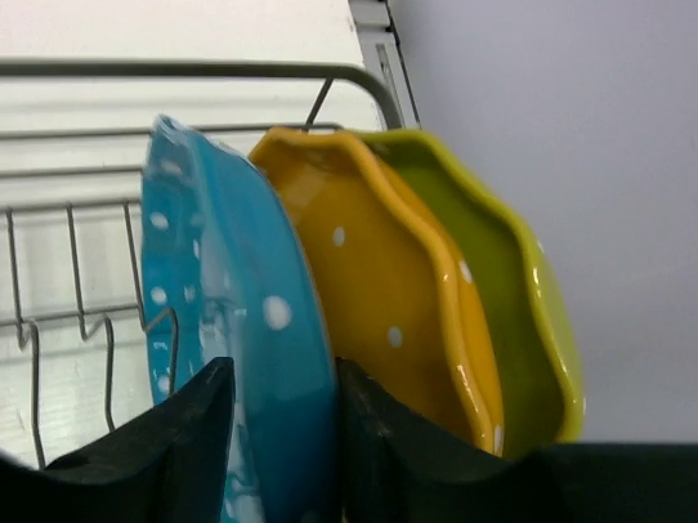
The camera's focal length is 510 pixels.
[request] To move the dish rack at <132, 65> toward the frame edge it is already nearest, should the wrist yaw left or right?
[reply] Right
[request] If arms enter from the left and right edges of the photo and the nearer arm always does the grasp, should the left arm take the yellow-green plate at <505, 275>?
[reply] No
